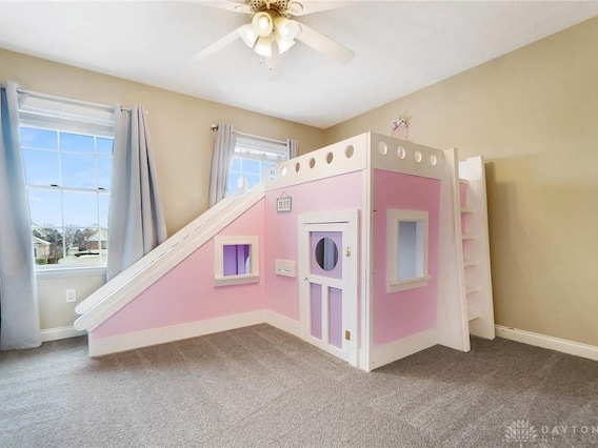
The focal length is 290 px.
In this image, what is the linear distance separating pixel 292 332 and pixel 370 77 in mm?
2780

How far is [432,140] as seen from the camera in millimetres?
3364

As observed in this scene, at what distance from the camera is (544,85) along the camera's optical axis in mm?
2578

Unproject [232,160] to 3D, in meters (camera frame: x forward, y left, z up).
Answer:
(3.71, 0.88, 0.83)

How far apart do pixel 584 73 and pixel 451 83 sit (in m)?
1.05

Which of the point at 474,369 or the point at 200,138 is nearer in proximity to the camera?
the point at 474,369

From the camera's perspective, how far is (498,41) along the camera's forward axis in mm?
2593

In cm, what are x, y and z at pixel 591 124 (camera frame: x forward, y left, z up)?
(237, -227, 78)

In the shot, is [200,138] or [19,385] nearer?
[19,385]

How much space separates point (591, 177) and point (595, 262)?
2.18 ft

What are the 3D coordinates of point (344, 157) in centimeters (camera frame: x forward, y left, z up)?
(233, -36, 53)

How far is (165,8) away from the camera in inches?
82.3

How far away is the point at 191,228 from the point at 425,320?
2530 mm

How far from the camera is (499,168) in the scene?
2.85 metres

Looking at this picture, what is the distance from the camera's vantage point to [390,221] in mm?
2306

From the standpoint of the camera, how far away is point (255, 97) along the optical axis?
3528 millimetres

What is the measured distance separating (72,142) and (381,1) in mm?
3124

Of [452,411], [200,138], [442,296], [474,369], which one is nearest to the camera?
[452,411]

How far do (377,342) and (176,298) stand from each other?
181cm

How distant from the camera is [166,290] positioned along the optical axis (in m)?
2.60

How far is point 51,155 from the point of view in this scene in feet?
9.12

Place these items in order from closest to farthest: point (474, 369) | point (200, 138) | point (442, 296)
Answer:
point (474, 369)
point (442, 296)
point (200, 138)
